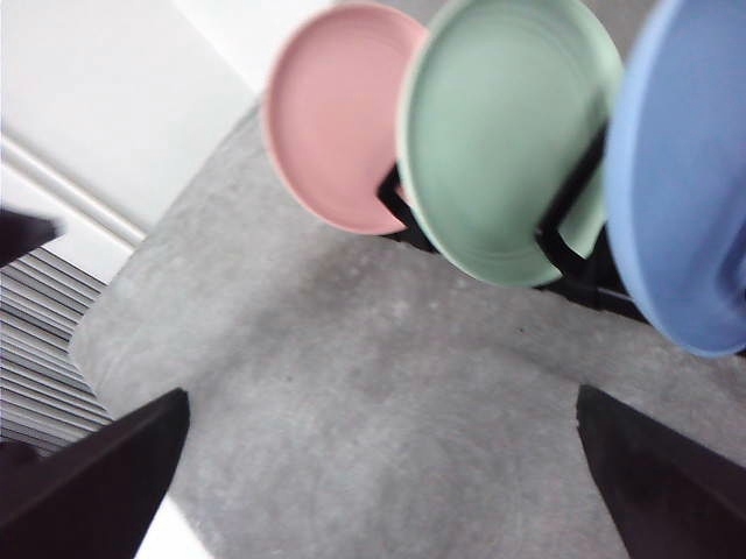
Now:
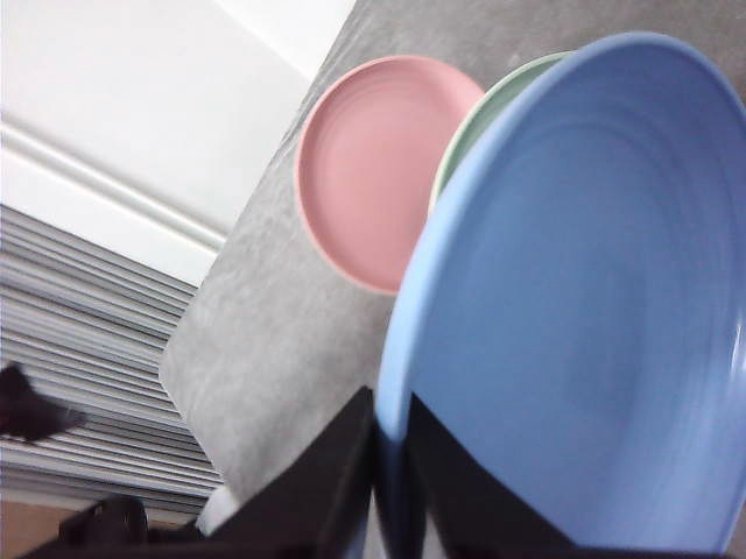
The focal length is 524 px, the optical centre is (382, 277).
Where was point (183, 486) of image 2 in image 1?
hidden
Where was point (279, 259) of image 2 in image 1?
[219, 229]
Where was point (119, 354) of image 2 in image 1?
[18, 353]
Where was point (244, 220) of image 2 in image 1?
[184, 197]
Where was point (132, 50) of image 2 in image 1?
[84, 38]
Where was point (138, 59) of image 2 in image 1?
[88, 48]
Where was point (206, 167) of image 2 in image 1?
[145, 166]
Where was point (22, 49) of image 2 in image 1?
out of view
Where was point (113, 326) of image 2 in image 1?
[16, 321]
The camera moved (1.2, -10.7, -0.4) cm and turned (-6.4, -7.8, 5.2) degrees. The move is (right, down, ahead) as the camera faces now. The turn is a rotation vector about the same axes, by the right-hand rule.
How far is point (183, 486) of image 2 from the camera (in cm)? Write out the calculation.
In image 1: hidden, so can't triangulate
Depth by eye ≈ 175.5 cm
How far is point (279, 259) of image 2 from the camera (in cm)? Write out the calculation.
In image 1: (219, 229)
Lens distortion: small
Corrected for the turn = (219, 229) rotated by (6.4, 7.8, -5.2) degrees = (286, 183)
Parallax in y = 183 − 259 = -76 px
Pixels from centre = 183 − 277 = -94 px
Depth = (focal length × move down − pixels from centre × move ahead) / parallax = (524 × (-10.7) − (-94) × (-0.4)) / (-76) = (-5606.8 − 37.6) / (-76) = -5644.4 / (-76) = 74.3 cm
